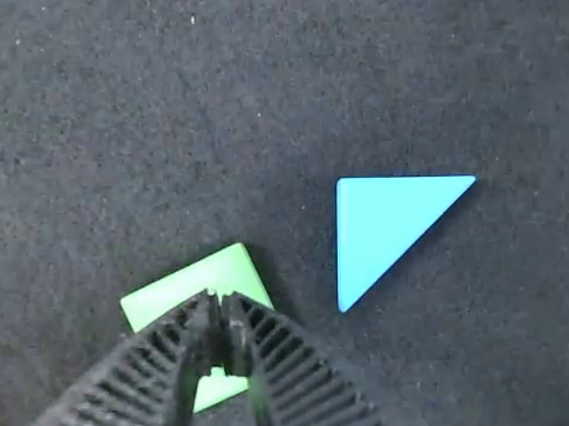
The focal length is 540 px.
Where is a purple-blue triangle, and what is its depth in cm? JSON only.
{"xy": [385, 214], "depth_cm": 13.9}
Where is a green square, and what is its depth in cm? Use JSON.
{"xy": [227, 272], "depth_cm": 14.3}
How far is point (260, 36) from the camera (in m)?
0.148
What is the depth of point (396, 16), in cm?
14.6
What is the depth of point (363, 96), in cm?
14.7
